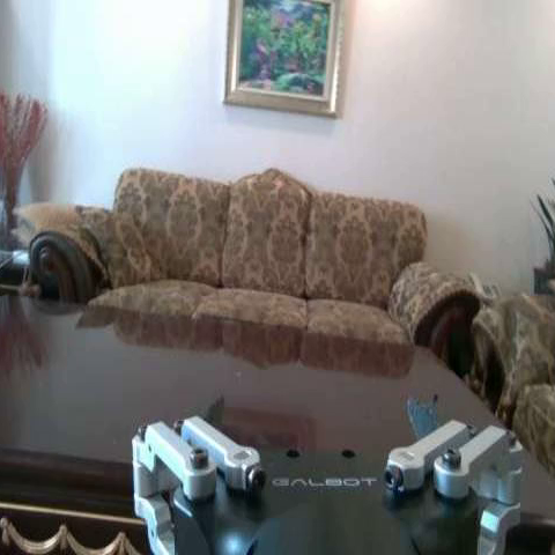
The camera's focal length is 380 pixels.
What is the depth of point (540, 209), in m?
2.686
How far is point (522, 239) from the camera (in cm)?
270.9
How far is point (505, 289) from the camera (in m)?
2.586
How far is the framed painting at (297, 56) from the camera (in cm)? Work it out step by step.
Physical size: about 77.9 cm
Edges: (228, 53), (339, 58)
Size in pixels = sqrt((339 - 228)^2 + (58 - 53)^2) = 111 px
Depth = focal length * physical size / size in pixels = 380 * 77.9 / 111 = 266.7 cm
